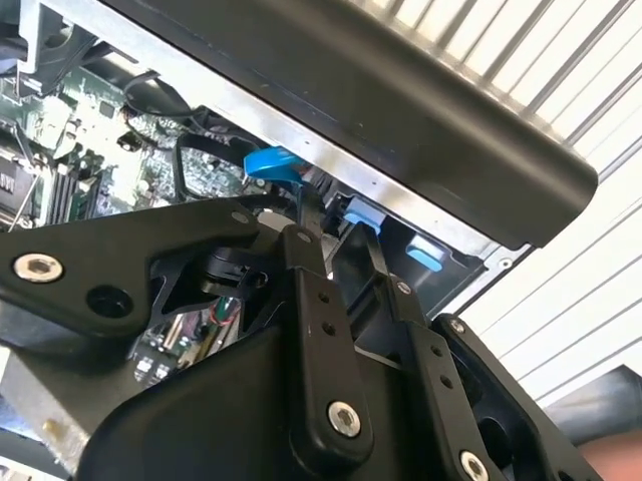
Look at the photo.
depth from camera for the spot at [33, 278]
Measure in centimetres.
6.5 centimetres
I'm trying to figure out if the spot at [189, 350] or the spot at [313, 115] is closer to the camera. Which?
The spot at [313, 115]
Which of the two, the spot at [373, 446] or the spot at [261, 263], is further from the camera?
The spot at [261, 263]
